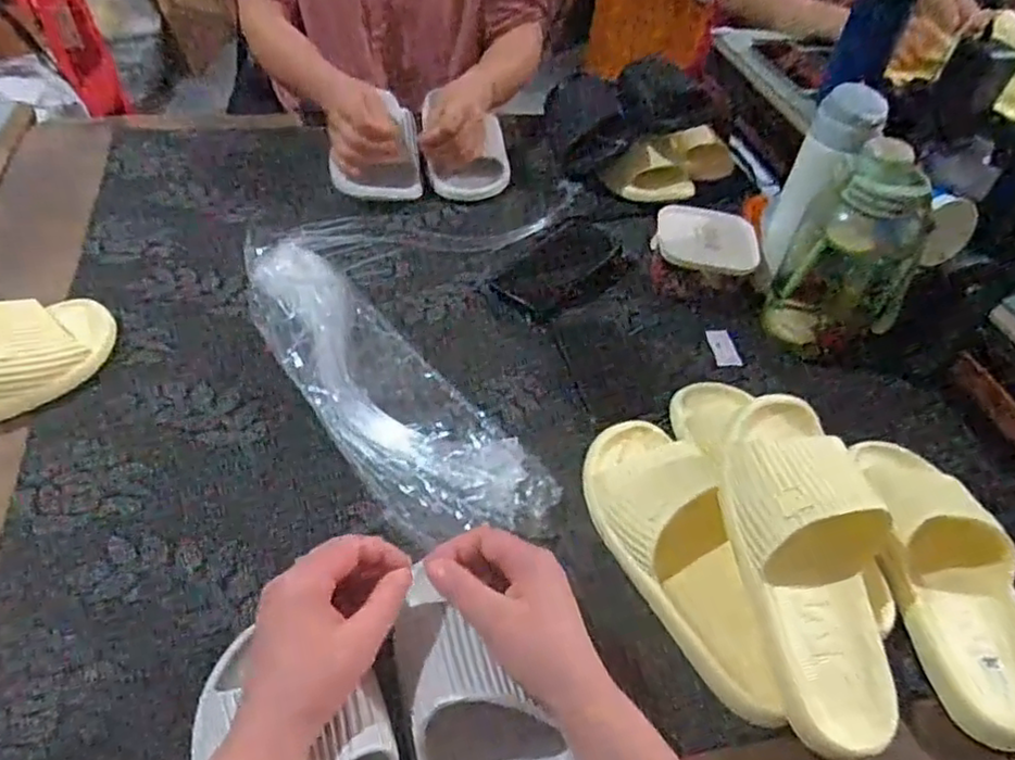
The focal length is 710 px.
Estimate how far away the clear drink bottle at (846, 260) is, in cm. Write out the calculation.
Opposite edges: (908, 144), (804, 355)
True span ≈ 23.8 cm
Span in pixels = √((908 − 804)² + (355 − 144)²) = 235 px
Distance = focal length × true span ÷ span in pixels = 710 × 23.8 ÷ 235 = 71.9 cm
